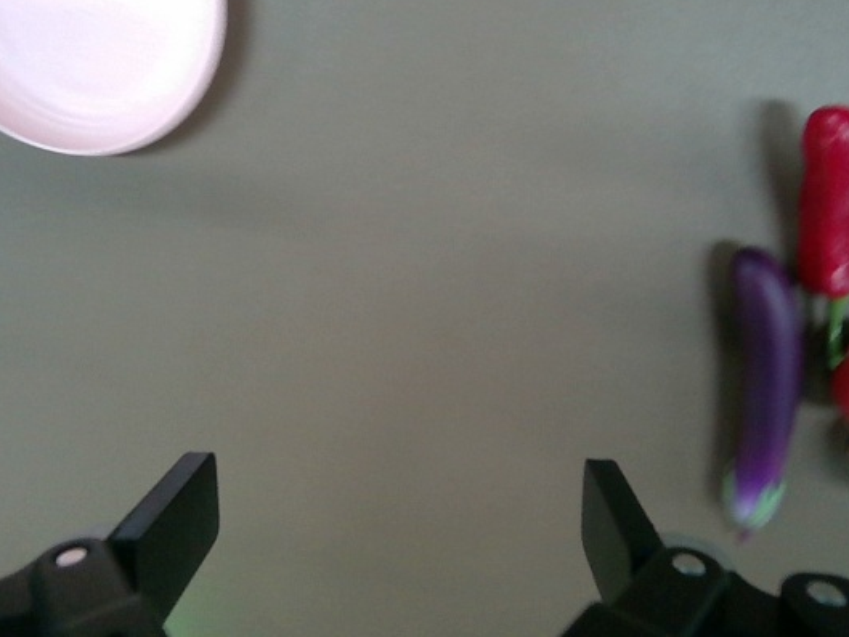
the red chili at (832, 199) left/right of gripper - right
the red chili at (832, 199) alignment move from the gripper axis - right 25 cm; up 8 cm
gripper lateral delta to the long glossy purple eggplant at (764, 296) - right 22 cm
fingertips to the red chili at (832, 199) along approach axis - 22 cm
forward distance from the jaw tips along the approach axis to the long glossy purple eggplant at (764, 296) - 23 cm
